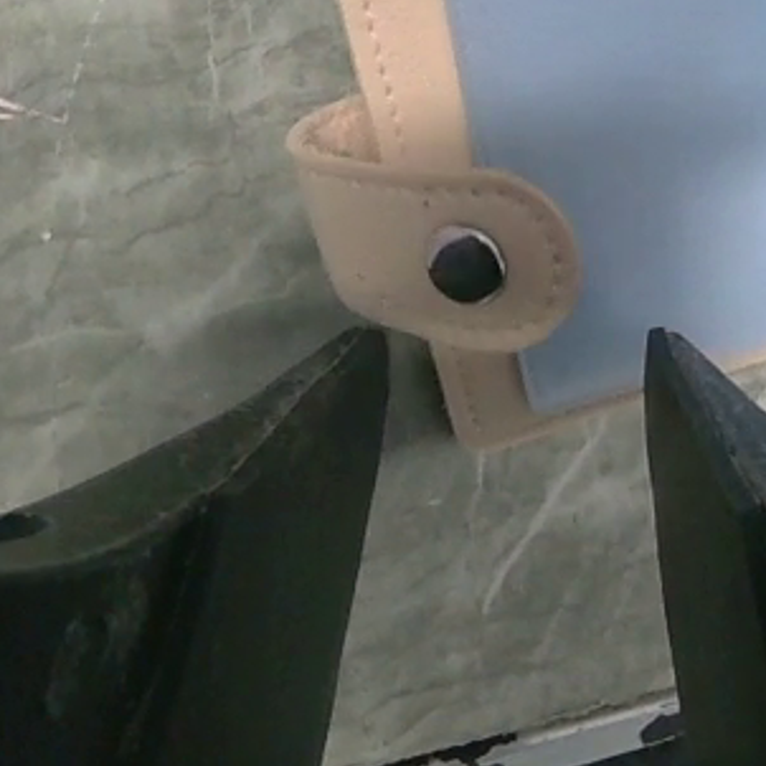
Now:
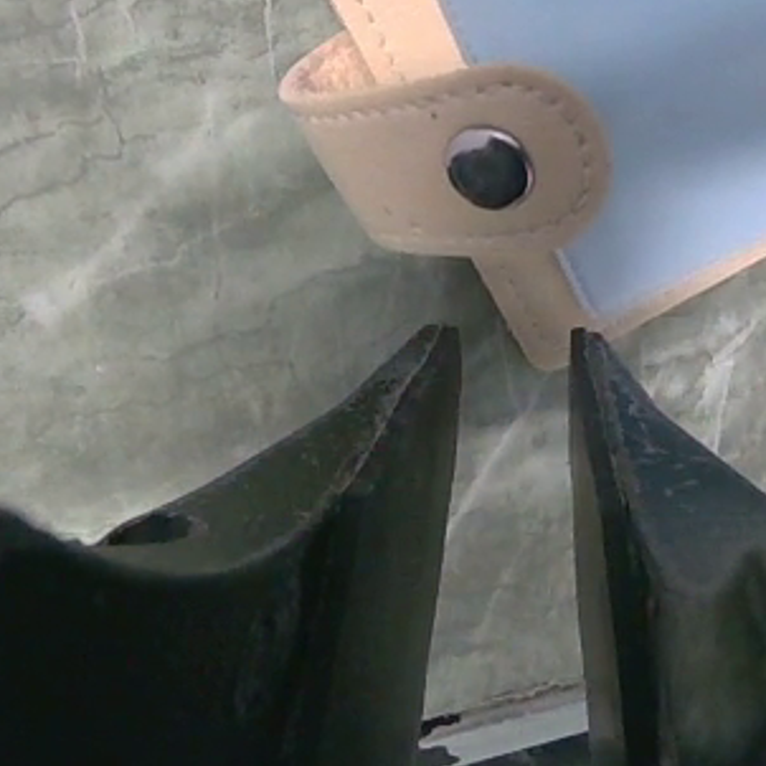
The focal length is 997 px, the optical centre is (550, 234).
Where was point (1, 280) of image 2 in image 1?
[124, 309]
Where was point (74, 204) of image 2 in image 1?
[197, 238]
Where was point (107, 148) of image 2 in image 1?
[231, 186]
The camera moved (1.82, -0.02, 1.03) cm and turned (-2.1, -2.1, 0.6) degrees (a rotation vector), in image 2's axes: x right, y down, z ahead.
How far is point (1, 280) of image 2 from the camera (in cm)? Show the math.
Match in image 1: (124, 309)
Lens distortion: small
Corrected for the turn = (124, 309) rotated by (2.1, 2.1, -0.6) degrees = (168, 276)
Parallax in x = 168 - 1 = 167 px
Pixels from centre = 168 - 550 = -382 px
Depth = (focal length * move right - pixels from centre * move ahead) / parallax = (997 * 1.82 - (-382) * 1.03) / 167 = (1814.54 - (-393.46)) / 167 = 2208 / 167 = 13.2 cm
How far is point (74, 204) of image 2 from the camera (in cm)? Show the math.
Match in image 1: (197, 238)
Lens distortion: small
Corrected for the turn = (197, 238) rotated by (2.1, 2.1, -0.6) degrees = (237, 205)
Parallax in x = 237 - 74 = 163 px
Pixels from centre = 237 - 550 = -313 px
Depth = (focal length * move right - pixels from centre * move ahead) / parallax = (997 * 1.82 - (-313) * 1.03) / 163 = (1814.54 - (-322.39)) / 163 = 2136.93 / 163 = 13.1 cm
